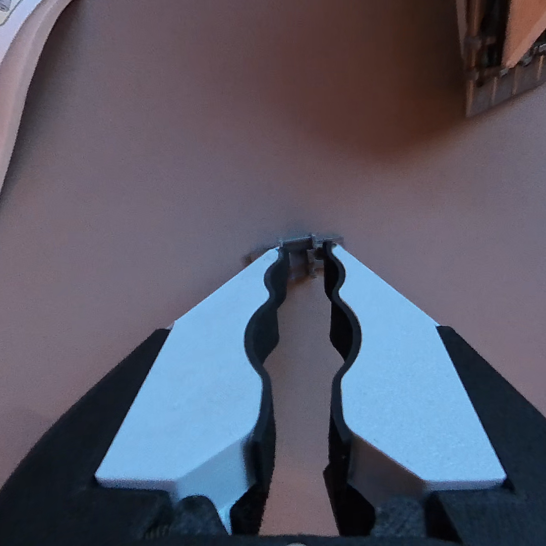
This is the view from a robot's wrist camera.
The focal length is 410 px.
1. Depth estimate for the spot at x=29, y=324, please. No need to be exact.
17 cm
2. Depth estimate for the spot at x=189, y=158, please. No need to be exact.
16 cm
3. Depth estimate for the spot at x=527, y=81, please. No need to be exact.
14 cm
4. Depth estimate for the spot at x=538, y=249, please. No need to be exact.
16 cm
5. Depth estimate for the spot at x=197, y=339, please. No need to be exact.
9 cm
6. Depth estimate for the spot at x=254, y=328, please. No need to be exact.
10 cm
